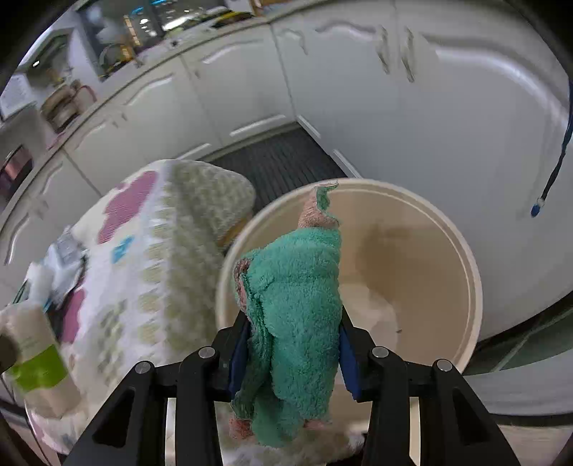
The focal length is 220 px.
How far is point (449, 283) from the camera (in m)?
0.203
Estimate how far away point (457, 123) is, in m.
0.217
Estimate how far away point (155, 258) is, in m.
0.174
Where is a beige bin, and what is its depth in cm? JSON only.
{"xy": [462, 251], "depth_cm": 17.8}
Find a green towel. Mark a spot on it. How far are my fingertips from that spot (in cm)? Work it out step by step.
Where the fingertips would meet: at (290, 315), depth ≈ 12.9 cm
Green towel: at (294, 305), depth ≈ 9.2 cm
Forward = object depth − fingertip depth = 9.2 − 12.9 = -3.7 cm
Right of the fingertips ≈ 0.1 cm
Down from the fingertips ≈ -1.5 cm
Total distance = √(forward² + right² + down²) = √((-3.7)² + 0.1² + (-1.5)²) = 4.0 cm
